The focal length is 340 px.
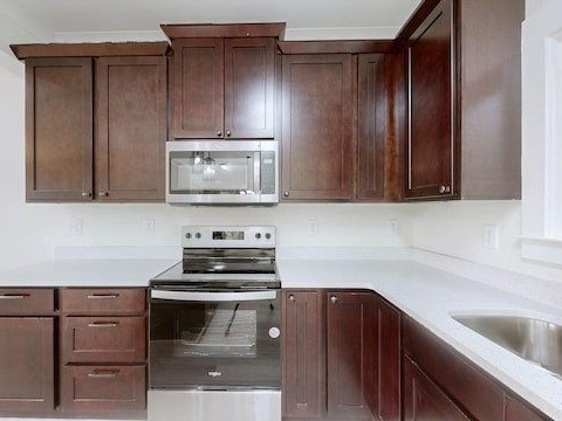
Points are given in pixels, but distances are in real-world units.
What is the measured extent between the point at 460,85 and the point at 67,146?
2.22 m

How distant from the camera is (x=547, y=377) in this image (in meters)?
0.82

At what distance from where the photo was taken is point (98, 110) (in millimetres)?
2114

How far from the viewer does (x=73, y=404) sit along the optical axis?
1.80 m

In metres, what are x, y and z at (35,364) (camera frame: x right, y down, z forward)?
(-1.33, 0.83, 1.77)

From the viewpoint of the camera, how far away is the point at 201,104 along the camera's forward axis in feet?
6.93

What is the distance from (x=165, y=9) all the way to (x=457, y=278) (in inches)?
94.8

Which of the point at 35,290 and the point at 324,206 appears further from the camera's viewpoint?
the point at 324,206

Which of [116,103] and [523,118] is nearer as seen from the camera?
[523,118]

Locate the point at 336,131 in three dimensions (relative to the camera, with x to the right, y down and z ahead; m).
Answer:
(0.34, -0.50, 2.17)

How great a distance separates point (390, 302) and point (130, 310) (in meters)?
1.34

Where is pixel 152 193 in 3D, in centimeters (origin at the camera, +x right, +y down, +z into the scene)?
(-83, -11, 214)

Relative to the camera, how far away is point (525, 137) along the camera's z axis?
1.54 m

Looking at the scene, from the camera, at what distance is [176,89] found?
2105 millimetres

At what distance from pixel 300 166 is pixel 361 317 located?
3.13 ft

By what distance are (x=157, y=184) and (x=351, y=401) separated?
1683 mm

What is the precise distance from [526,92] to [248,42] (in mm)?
1470

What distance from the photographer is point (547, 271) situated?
56.7 inches

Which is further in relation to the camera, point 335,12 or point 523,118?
point 335,12

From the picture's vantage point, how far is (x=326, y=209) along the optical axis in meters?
2.55

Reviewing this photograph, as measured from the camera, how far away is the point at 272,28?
2.07 meters
